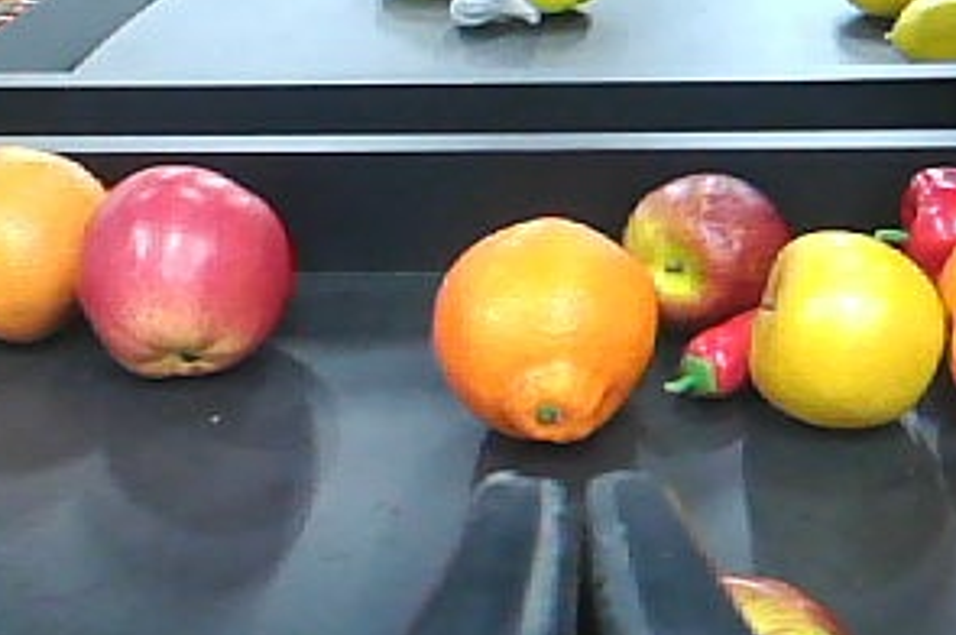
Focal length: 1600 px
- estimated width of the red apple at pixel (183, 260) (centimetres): 9
